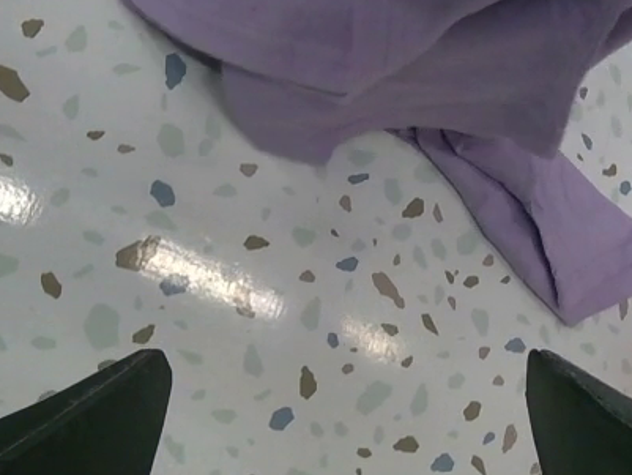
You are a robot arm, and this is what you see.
the point at (218, 332) vs the point at (117, 463) closest:
point at (117, 463)
depth to the point at (55, 464) (centimetres):
10
the point at (276, 33) z distance from camera (centimetres):
32
